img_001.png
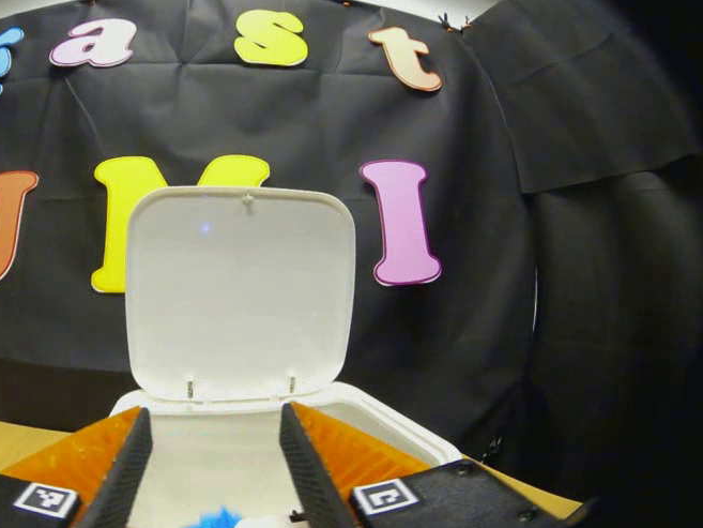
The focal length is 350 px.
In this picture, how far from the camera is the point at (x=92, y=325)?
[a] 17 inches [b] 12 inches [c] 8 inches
a
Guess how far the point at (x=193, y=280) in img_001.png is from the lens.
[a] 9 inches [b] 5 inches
a
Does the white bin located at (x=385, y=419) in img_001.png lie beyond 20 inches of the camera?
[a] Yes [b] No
b
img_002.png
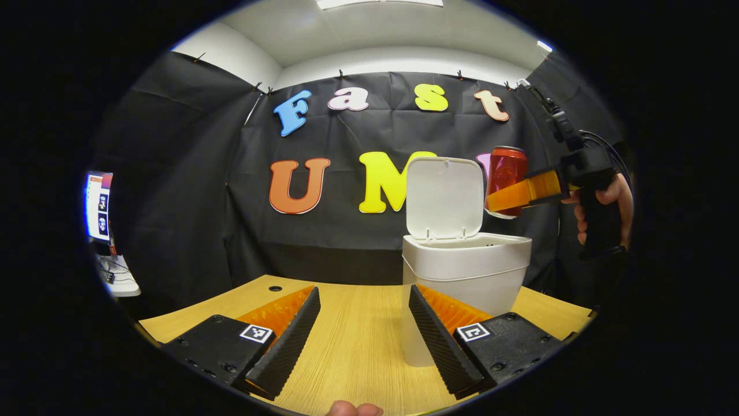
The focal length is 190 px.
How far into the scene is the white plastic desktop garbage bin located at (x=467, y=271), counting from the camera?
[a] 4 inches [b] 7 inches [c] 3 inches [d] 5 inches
b
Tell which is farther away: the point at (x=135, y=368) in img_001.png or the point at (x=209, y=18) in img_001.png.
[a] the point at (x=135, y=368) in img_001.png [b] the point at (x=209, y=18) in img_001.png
b
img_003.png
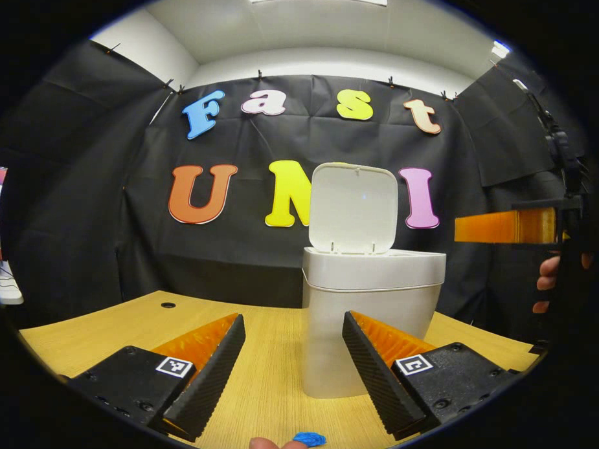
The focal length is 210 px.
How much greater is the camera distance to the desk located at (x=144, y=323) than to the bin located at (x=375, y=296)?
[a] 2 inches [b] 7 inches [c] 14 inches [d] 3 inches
b
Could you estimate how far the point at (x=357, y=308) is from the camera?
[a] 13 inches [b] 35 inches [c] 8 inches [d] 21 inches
c
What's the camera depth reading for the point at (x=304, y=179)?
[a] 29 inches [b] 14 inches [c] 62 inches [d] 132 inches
a
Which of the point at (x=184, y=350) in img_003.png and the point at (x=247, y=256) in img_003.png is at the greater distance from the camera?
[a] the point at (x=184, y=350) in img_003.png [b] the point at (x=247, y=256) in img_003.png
b
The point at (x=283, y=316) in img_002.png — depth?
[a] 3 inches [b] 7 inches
a
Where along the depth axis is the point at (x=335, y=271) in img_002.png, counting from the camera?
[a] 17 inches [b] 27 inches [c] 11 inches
b
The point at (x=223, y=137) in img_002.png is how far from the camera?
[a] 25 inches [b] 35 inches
a
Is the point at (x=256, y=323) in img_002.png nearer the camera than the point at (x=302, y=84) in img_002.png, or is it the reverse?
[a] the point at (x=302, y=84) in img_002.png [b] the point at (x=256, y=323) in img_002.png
b
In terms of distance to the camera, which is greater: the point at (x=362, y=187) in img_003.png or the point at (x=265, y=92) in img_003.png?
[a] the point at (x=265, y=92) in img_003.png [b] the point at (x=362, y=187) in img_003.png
a
